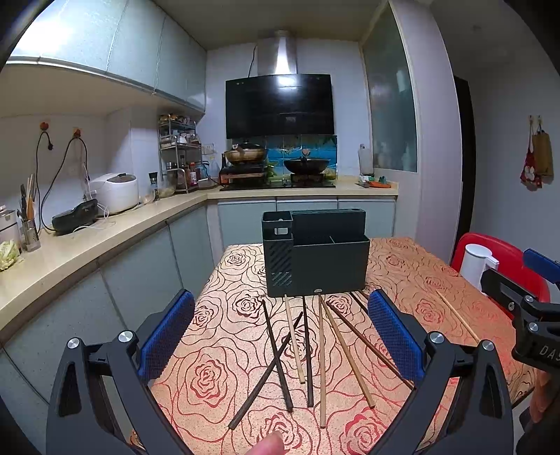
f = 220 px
How far away from the viewer does pixel 192,229 sit, in centimeters?
Answer: 111.9
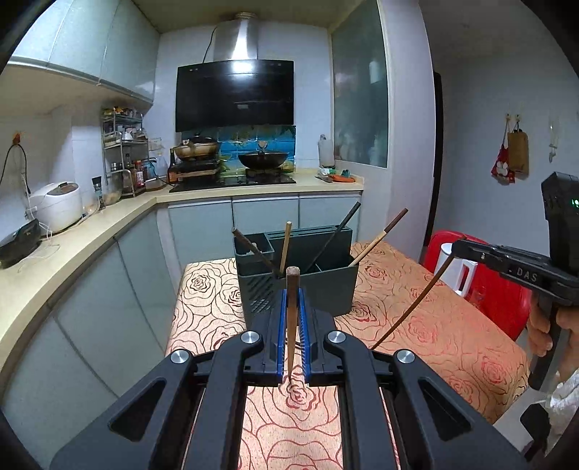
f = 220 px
How far away from the viewer does pixel 231,299 sit, in centimeters?
Answer: 46.8
